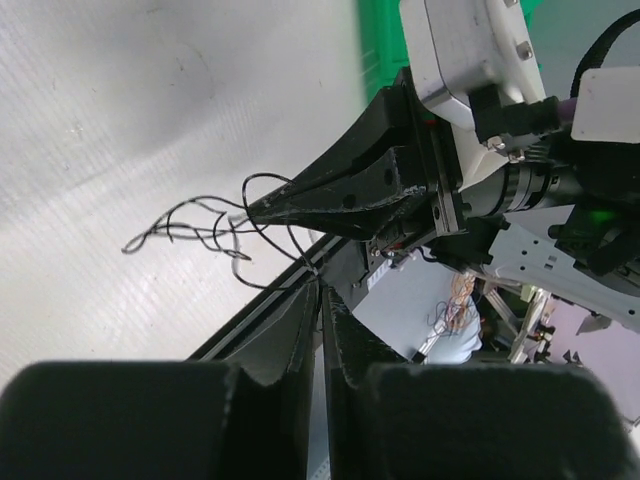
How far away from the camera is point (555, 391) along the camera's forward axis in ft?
0.104

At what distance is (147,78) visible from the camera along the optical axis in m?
0.248

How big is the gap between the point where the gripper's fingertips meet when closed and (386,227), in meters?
0.096

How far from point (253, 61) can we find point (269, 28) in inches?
1.10

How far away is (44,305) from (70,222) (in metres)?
0.059

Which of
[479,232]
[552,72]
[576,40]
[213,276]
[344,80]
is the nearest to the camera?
[213,276]

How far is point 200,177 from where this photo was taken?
30.5 centimetres

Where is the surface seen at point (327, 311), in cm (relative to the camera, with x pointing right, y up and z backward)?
(0.1, -1.8, -11.2)

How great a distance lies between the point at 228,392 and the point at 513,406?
23 millimetres

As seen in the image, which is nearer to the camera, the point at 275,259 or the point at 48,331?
the point at 48,331

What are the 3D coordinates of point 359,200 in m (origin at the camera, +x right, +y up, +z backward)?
(0.019, 0.023, -0.199)

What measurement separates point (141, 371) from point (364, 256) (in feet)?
1.699

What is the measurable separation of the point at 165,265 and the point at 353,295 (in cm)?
31.2

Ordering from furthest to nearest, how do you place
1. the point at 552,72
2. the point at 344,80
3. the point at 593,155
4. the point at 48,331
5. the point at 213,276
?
the point at 552,72 > the point at 344,80 > the point at 213,276 > the point at 48,331 > the point at 593,155

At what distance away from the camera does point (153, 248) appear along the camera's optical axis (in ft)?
0.980

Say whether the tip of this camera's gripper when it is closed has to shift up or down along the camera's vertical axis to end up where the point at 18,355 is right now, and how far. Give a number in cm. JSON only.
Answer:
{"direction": "down", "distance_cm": 5.4}

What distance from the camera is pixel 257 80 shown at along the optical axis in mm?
310

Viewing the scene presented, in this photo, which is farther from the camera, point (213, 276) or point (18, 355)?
point (213, 276)

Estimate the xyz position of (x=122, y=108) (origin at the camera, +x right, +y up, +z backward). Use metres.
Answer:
(-0.125, 0.086, -0.243)

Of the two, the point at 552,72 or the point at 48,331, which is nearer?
the point at 48,331

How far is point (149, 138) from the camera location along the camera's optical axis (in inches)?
10.37

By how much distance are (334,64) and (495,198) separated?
0.230 metres

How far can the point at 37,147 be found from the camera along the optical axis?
21.8cm

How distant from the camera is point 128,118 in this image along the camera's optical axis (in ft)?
0.814

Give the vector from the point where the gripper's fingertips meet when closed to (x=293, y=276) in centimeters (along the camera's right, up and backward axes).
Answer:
(-3.2, -1.7, -30.1)

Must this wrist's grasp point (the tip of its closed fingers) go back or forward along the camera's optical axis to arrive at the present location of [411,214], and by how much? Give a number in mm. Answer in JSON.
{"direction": "forward", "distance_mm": 58}

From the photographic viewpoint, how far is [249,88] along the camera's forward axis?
0.307 meters
